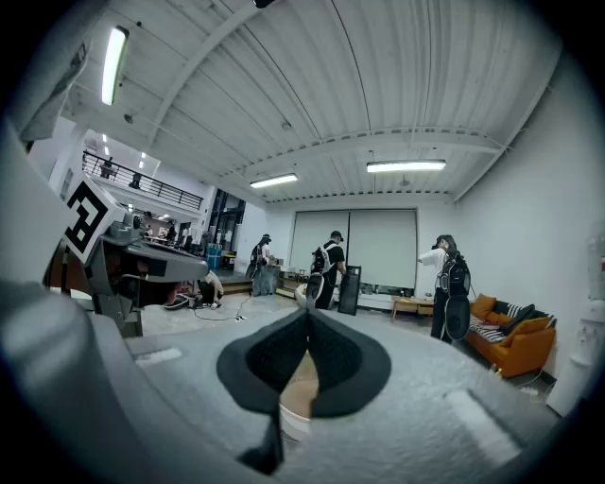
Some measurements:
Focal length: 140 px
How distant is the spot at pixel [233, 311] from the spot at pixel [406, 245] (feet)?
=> 13.8 ft.
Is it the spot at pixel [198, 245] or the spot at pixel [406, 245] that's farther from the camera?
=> The spot at pixel [198, 245].
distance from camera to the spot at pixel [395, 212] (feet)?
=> 11.5 ft.
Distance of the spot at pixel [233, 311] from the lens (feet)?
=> 7.6 ft.
